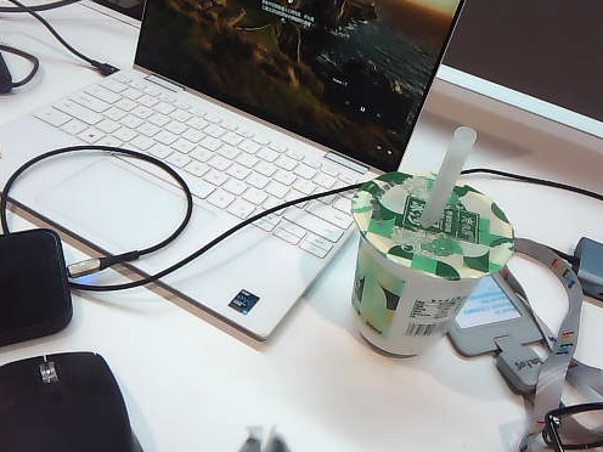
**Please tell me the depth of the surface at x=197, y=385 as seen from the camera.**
32.1 cm

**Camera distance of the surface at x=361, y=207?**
31.0 cm

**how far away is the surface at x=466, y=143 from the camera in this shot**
26.2 cm

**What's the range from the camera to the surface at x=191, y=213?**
41.9 cm

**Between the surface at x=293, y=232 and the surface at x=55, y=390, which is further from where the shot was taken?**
The surface at x=293, y=232

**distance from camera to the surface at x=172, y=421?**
30.3 cm

